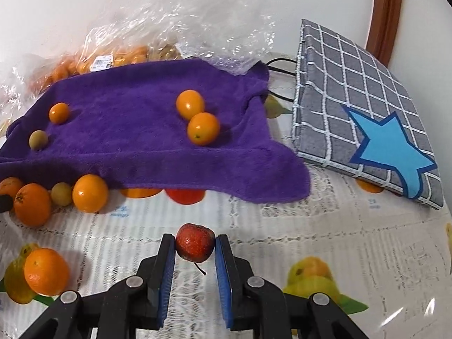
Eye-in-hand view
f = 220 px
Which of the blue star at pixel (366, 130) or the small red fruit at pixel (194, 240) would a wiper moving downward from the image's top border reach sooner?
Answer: the blue star
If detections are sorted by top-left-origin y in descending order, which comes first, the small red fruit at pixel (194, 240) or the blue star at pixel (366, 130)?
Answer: the small red fruit
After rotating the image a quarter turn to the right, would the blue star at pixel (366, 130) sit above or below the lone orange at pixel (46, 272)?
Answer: below
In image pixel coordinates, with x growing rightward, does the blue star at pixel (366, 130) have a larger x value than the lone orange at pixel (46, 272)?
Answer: yes
